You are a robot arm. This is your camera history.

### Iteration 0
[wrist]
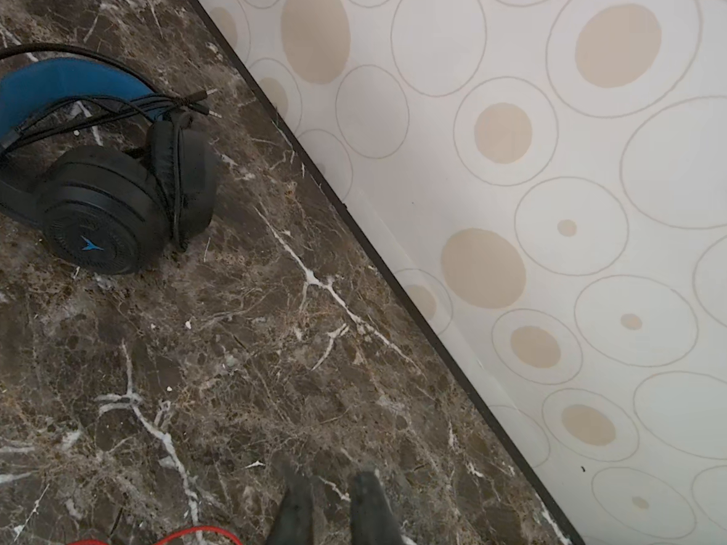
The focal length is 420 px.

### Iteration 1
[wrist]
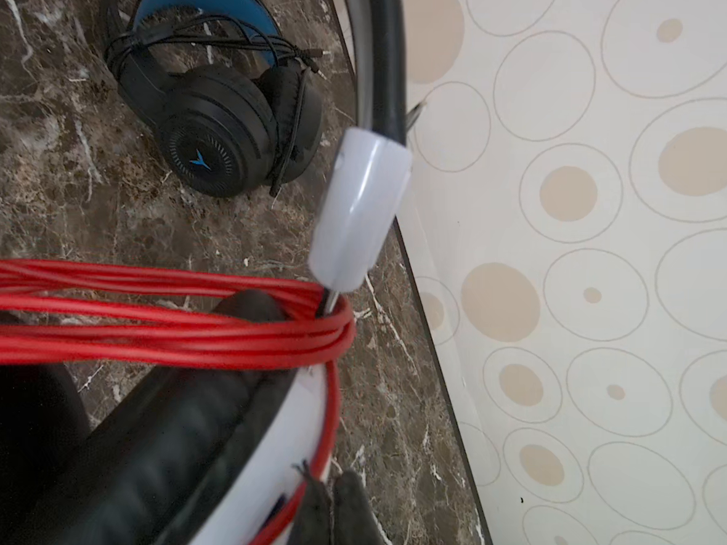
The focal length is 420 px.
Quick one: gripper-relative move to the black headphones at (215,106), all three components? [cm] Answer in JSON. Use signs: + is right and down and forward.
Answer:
{"right_cm": -8.3, "down_cm": -4.4, "forward_cm": 26.1}
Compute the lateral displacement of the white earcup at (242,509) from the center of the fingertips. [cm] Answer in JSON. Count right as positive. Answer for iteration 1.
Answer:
{"right_cm": -1.9}
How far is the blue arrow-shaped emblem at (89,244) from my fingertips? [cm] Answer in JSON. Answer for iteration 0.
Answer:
{"answer_cm": 30.3}
